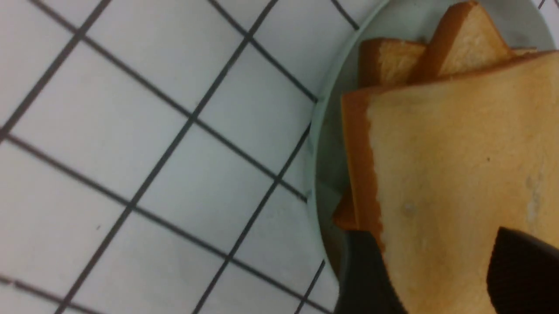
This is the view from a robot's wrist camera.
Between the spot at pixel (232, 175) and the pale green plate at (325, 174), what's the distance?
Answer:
4.5 cm
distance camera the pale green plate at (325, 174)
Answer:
18.6 cm
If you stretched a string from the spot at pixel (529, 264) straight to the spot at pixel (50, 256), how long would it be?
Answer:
14.9 cm
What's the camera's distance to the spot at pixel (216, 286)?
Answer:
17.2 cm
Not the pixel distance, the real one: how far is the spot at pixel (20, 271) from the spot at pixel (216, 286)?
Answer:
7.3 cm
